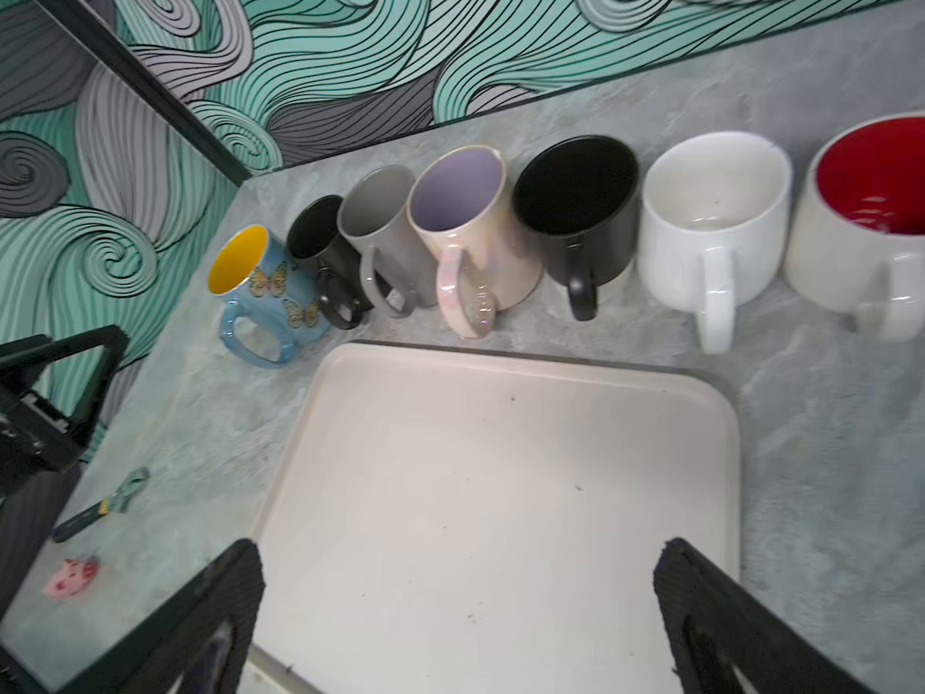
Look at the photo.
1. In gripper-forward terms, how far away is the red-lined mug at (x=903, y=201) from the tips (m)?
0.201 m from the fingertips.
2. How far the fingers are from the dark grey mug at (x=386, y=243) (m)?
Close to 0.296 m.
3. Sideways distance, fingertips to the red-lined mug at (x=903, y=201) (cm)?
Best guess: 28.5 cm to the right.
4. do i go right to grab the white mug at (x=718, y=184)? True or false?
True.
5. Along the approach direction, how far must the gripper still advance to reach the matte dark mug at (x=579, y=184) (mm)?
Close to 280 mm.
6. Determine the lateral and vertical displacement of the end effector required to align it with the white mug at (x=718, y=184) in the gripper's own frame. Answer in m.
The alignment correction needed for the white mug at (x=718, y=184) in the end effector's frame is 0.191 m to the right and 0.050 m up.
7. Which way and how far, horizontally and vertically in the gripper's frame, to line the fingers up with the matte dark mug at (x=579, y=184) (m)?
It's 0.102 m to the right and 0.045 m up in the gripper's frame.
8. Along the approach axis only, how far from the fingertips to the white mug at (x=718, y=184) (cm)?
That'd be 24.4 cm.
